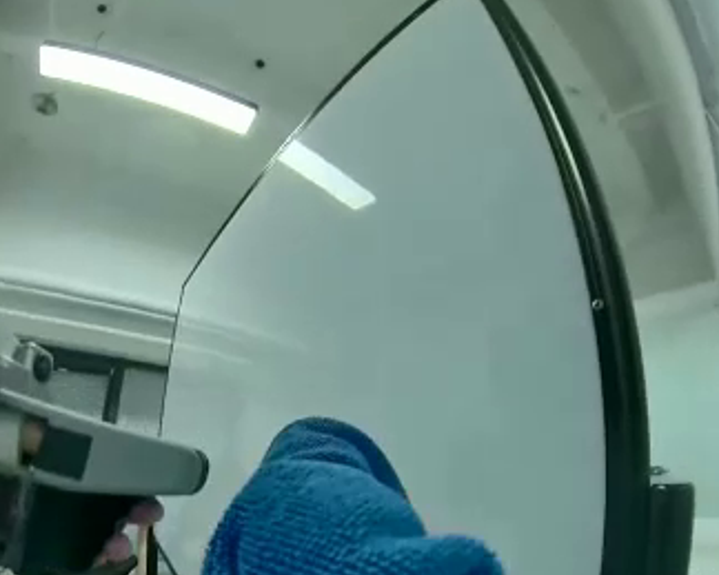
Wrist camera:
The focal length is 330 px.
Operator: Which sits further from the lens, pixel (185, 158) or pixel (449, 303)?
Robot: pixel (185, 158)
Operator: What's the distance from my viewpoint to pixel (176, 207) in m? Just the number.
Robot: 2.65
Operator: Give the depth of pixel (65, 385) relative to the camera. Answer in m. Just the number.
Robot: 2.01
